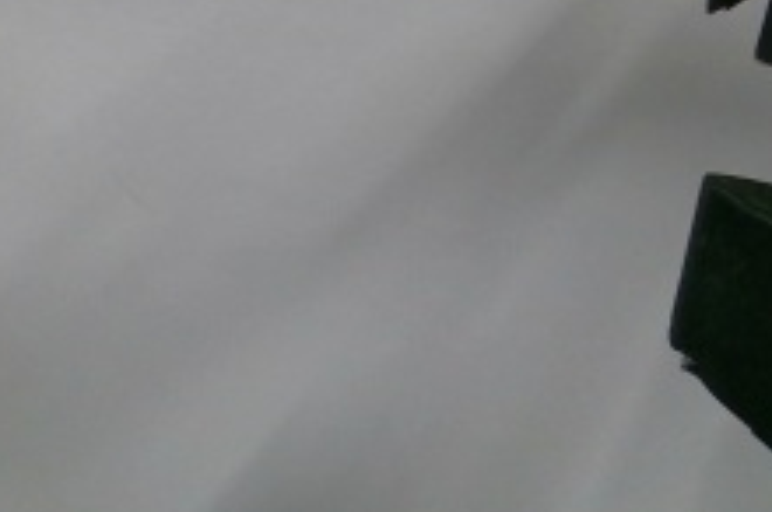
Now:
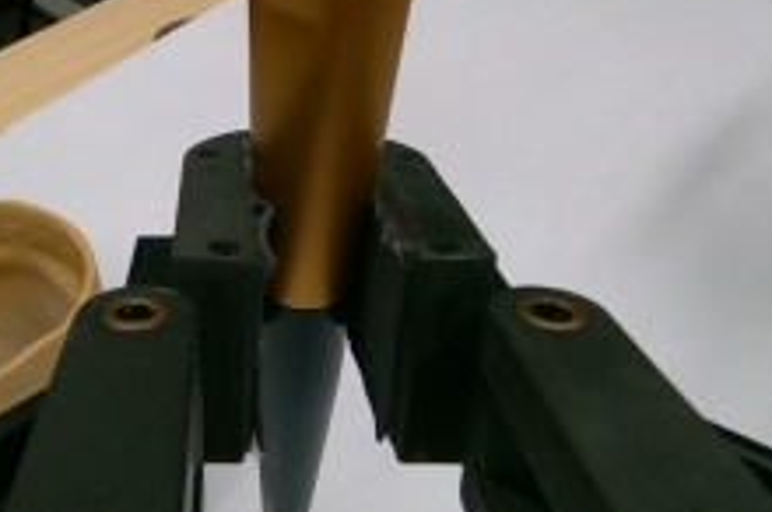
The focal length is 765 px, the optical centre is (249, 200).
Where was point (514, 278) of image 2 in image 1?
[325, 13]
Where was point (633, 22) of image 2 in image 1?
out of view
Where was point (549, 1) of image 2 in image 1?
out of view
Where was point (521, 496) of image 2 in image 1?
on the gripper
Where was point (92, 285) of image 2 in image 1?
out of view
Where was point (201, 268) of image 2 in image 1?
on the gripper
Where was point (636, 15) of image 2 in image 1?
out of view
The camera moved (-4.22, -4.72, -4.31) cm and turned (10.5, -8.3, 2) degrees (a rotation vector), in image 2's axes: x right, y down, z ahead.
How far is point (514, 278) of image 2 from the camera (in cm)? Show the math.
Same point in image 1: (325, 13)
Lens distortion: small
Without the rotation = (325, 13) rotated by (-10.5, 8.3, -2) degrees = (432, 150)
Parallax in y = 150 − 278 = -128 px
Pixels from centre = 150 − 200 = -50 px
Depth = (focal length × move down − pixels from centre × move ahead) ÷ parallax = (765 × (-4.72) − (-50) × (-4.31)) ÷ (-128) = (-3610.8 − 215.5) ÷ (-128) = -3826.3 ÷ (-128) = 29.9 cm
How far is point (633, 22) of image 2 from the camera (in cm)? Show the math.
Same point in image 1: out of view, so can't triangulate
Depth ≈ 43.2 cm
